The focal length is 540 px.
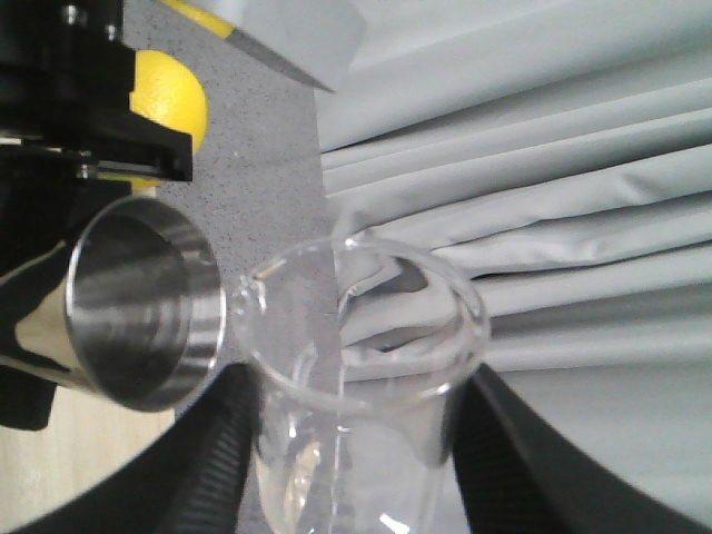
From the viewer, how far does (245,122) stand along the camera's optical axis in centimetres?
53.5

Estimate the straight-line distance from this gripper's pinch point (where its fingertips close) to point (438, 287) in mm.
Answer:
30

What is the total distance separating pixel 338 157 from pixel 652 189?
1.170ft

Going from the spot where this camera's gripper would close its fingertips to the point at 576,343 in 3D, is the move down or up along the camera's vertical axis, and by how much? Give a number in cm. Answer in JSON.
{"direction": "down", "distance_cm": 5.9}

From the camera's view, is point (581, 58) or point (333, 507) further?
point (581, 58)

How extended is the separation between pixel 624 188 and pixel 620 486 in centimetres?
54.1

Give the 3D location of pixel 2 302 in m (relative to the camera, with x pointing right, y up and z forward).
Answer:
(-0.070, -0.009, 0.107)

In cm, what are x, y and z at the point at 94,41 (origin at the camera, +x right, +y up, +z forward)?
(-5.3, 4.3, 11.0)

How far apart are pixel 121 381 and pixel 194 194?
355 millimetres

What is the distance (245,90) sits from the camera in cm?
54.3

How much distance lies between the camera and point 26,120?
120 mm

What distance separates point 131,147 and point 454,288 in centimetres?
10.8

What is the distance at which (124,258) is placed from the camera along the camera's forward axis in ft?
0.378

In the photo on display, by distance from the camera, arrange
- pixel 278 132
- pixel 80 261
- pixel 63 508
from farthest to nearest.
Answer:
pixel 278 132 → pixel 80 261 → pixel 63 508

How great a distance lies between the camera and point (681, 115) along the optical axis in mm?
544

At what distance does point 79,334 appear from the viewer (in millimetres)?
93

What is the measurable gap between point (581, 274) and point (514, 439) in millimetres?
520

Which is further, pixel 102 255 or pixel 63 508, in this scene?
pixel 102 255

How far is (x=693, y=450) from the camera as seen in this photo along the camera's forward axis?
0.551m

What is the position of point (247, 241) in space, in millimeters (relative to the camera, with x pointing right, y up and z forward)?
(-105, 12, 507)

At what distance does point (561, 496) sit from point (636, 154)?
573mm

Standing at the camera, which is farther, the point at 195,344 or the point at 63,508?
the point at 195,344

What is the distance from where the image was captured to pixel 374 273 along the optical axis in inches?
4.88

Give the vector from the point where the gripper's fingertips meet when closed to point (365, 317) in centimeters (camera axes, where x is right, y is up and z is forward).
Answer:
(0.1, 1.7, 1.3)

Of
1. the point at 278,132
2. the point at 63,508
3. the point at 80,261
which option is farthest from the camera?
the point at 278,132

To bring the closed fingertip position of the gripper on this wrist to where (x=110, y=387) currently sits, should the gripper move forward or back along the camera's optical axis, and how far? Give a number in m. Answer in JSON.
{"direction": "back", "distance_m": 0.018}

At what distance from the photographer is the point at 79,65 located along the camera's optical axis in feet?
0.353
